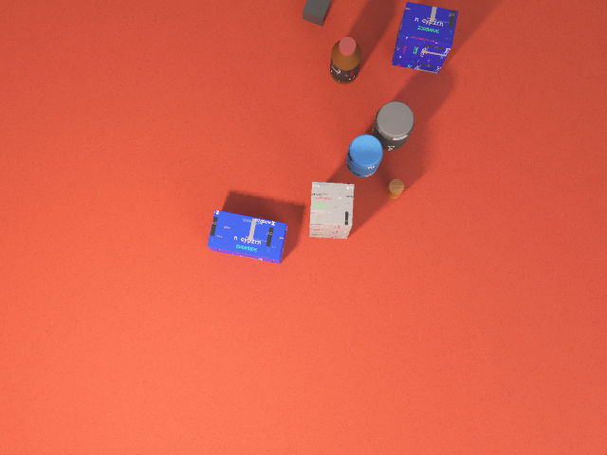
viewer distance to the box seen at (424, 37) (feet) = 5
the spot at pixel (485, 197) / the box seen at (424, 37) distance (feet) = 1
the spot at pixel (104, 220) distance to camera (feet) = 6
